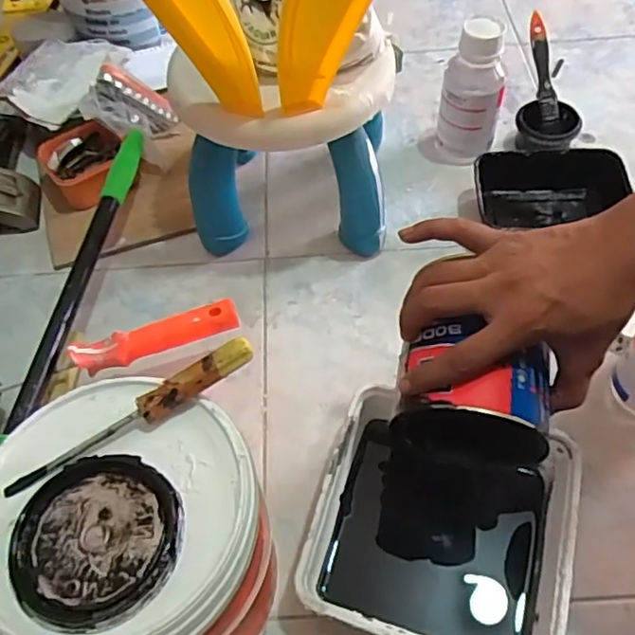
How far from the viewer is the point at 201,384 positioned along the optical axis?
0.417m

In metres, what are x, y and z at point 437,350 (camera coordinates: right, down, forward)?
(0.082, 0.022, 0.431)

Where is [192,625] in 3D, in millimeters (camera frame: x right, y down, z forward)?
(-72, 177, 360)

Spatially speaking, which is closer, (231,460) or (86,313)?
(231,460)

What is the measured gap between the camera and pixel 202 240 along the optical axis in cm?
72.4

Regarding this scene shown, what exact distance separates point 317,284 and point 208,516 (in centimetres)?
37.5

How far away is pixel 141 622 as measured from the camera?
0.349 meters

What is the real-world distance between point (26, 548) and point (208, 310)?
27.5 centimetres

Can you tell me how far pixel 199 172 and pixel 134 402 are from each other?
1.071 feet

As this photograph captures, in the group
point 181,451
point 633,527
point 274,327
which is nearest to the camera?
point 181,451

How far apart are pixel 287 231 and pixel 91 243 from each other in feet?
0.752

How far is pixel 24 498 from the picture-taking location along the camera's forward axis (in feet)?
1.289

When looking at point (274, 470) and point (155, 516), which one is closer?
point (155, 516)

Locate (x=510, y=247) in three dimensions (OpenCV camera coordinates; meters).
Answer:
(0.128, -0.046, 0.415)

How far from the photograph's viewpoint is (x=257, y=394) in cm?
64.3

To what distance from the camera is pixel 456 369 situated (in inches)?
15.89

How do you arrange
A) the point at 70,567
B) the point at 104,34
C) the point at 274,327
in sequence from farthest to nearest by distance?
the point at 104,34 → the point at 274,327 → the point at 70,567

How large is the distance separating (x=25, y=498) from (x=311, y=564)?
0.220 meters

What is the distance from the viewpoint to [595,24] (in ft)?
3.159

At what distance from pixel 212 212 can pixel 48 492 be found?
38.8 centimetres

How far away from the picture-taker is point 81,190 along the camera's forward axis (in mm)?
761

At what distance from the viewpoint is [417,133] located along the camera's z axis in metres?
0.852

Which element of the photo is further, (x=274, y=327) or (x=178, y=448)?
(x=274, y=327)
